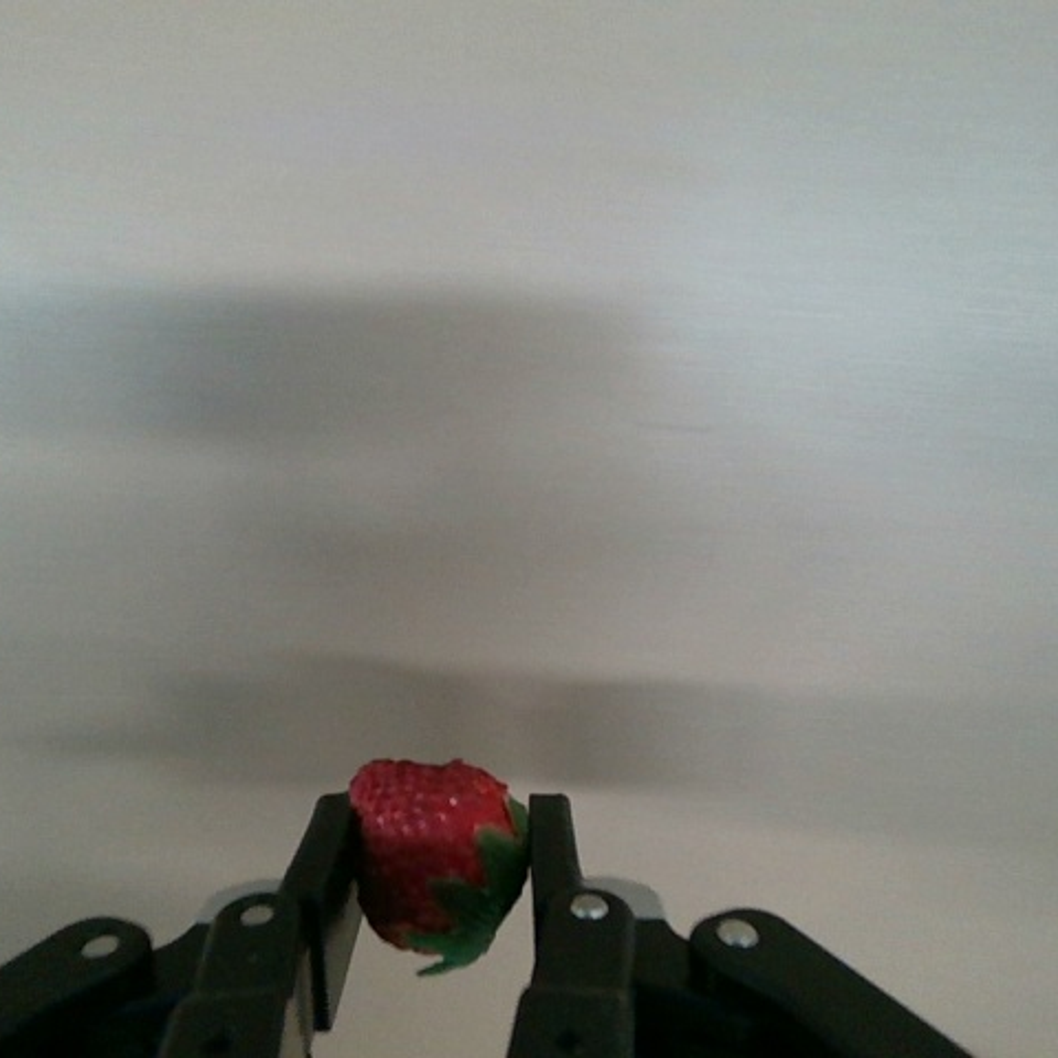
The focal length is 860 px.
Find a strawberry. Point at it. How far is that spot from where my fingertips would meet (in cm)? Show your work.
Where the fingertips would meet: at (445, 843), depth ~ 16.4 cm
Strawberry: at (433, 854), depth ~ 14.0 cm
Forward = object depth - fingertip depth = 14.0 - 16.4 = -2.4 cm
Right of the fingertips ~ 0.0 cm
Down from the fingertips ~ -0.7 cm
Distance = sqrt(forward**2 + right**2 + down**2) = sqrt((-2.4)**2 + 0.0**2 + (-0.7)**2) = 2.5 cm
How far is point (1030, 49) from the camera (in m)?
0.167
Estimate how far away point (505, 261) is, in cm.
18.3
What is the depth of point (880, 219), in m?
0.176
